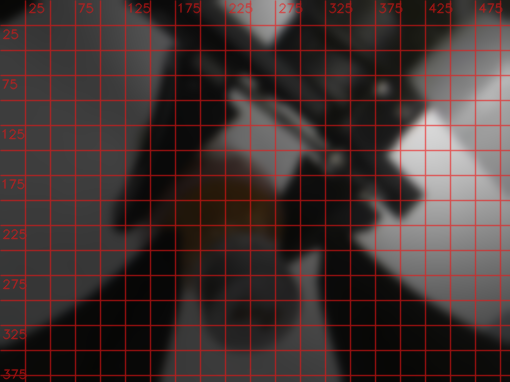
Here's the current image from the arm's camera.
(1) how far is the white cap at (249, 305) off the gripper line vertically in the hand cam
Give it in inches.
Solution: 0.3 inches down in the wrist view.
